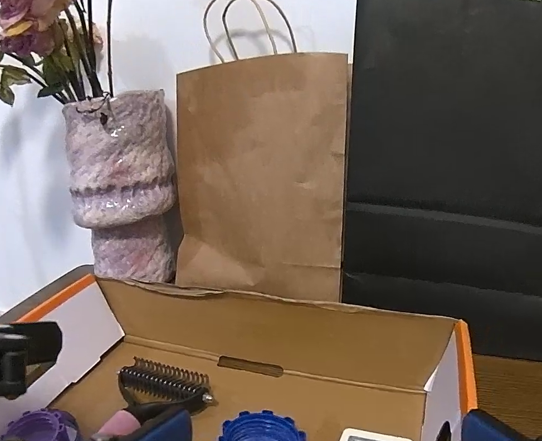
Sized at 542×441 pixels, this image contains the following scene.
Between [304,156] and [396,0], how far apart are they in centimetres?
17.5

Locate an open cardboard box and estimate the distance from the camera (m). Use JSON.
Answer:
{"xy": [283, 324], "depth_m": 0.311}

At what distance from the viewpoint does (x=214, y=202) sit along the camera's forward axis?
0.46 meters

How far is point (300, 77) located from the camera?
0.39m

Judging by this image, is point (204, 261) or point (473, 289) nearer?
point (473, 289)

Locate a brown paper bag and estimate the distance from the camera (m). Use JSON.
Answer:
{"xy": [266, 174], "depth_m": 0.416}

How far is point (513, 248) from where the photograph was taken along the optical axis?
0.997ft

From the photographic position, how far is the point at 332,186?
398 millimetres

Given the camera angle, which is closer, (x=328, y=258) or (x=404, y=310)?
(x=404, y=310)

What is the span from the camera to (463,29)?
0.29 meters

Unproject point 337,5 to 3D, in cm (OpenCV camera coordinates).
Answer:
(6.3, -24.2, 41.2)

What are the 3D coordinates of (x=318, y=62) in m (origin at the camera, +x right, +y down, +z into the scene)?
(0.041, -0.157, 0.386)

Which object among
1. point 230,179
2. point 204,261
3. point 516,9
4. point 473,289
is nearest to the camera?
point 516,9

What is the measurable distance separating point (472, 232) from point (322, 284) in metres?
0.16

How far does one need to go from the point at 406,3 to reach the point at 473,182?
0.16 m

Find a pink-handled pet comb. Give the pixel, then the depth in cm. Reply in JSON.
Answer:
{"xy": [160, 386], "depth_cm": 28.5}

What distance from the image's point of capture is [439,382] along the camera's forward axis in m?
0.25

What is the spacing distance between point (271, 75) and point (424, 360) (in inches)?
11.90

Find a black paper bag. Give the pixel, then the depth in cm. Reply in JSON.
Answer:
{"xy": [489, 179], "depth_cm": 30.2}

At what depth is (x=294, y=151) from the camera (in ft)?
1.32

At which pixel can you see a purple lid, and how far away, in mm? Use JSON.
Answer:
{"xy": [40, 427], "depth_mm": 239}

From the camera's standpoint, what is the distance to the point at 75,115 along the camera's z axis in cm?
41.4
